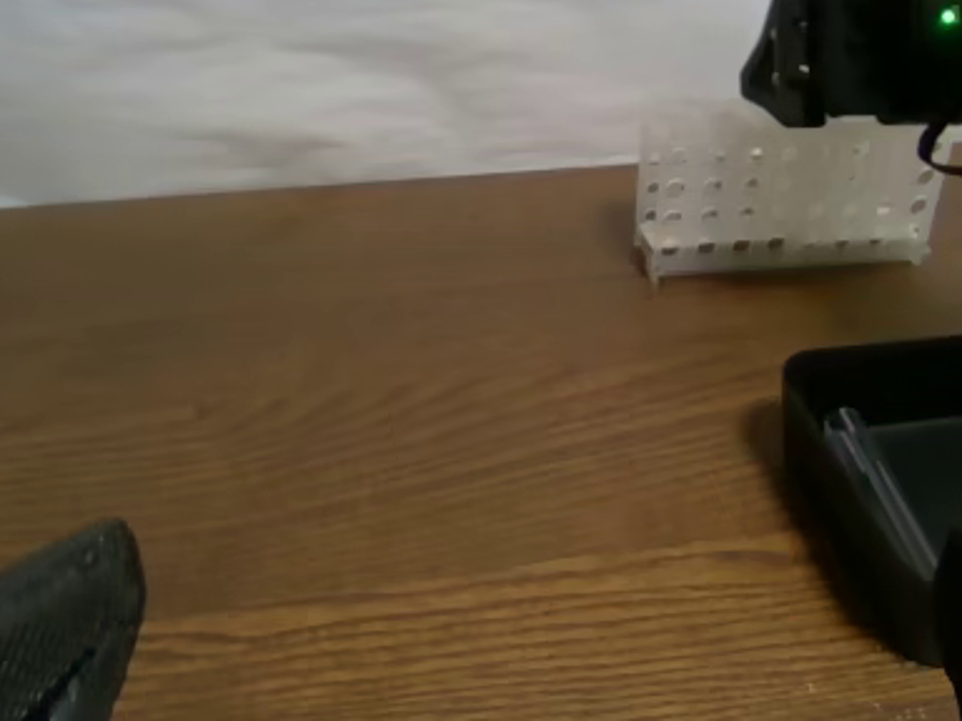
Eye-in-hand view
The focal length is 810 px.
1. Relative to my fingertips, how far to the side is the rack at (787,216) (mm)? Return JSON. Positive means right.
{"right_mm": 143}
2. how far forward along the gripper's pointing direction is the rack at (787,216) relative to the finger tips
Give it in mm. Return JSON.
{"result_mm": 387}
